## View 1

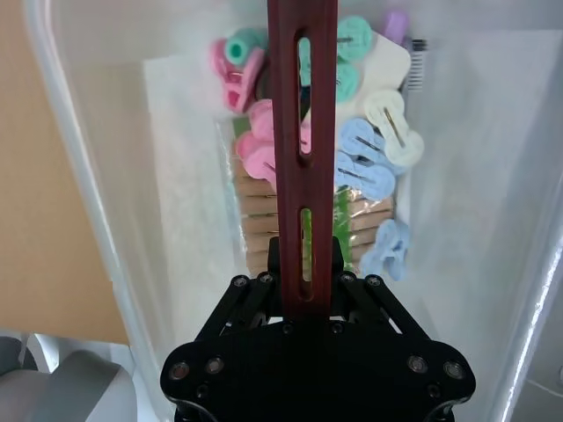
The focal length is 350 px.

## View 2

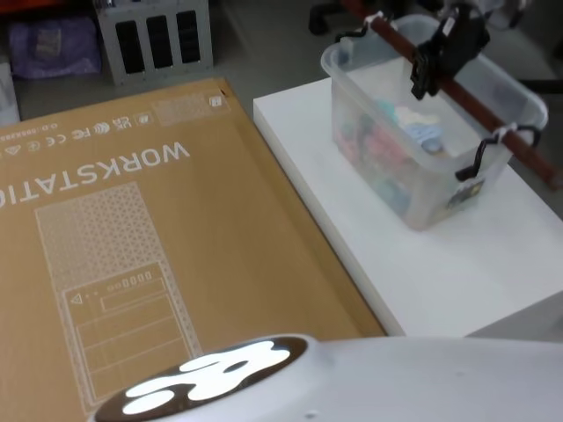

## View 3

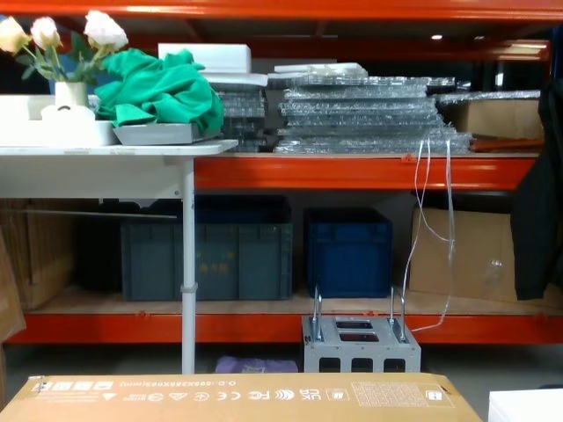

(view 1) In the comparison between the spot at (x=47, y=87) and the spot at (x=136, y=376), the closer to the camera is the spot at (x=47, y=87).
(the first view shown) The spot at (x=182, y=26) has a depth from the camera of 0.249 m.
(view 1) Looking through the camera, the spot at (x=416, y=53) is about 0.234 m away.
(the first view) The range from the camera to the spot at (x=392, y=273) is 0.299 m.
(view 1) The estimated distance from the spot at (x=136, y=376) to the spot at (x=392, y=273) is 0.474 m.
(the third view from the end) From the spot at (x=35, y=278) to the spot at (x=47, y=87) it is 0.245 m.
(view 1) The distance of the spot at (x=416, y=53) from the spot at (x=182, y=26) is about 0.167 m.
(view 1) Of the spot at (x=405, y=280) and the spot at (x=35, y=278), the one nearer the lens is the spot at (x=405, y=280).
